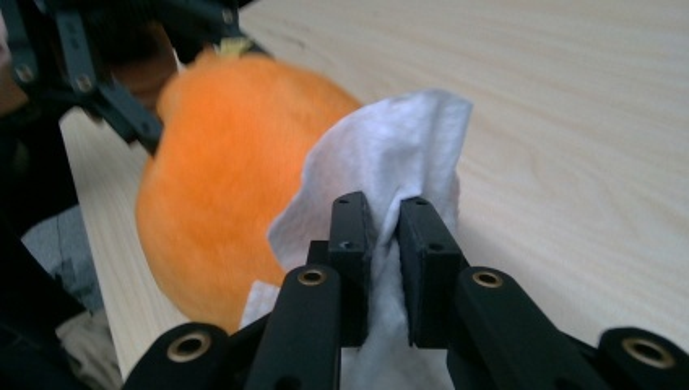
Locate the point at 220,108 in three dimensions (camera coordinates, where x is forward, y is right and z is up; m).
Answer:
(0.132, -0.046, 0.032)

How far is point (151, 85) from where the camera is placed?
0.672 feet

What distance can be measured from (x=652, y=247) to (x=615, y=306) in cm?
3.5

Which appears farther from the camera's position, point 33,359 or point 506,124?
point 33,359

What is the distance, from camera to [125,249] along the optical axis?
253 millimetres

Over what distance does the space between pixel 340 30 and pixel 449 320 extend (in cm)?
37.0

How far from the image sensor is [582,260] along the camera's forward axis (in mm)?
161

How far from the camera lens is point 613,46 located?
0.806 ft

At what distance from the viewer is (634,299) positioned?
146mm

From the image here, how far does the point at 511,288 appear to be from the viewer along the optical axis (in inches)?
2.45

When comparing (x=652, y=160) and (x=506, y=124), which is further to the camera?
(x=506, y=124)

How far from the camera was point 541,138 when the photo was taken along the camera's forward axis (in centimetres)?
21.2

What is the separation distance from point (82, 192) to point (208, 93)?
0.866ft

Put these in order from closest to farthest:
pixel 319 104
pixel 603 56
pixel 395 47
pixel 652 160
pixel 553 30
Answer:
1. pixel 319 104
2. pixel 652 160
3. pixel 603 56
4. pixel 553 30
5. pixel 395 47

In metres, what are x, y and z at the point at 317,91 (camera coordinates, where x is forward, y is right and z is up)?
(0.123, -0.009, 0.036)

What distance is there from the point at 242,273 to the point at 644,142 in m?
0.22

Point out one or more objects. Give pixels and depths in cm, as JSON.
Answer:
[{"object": "white tissue", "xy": [389, 163], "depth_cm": 9.9}]

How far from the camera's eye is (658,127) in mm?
194
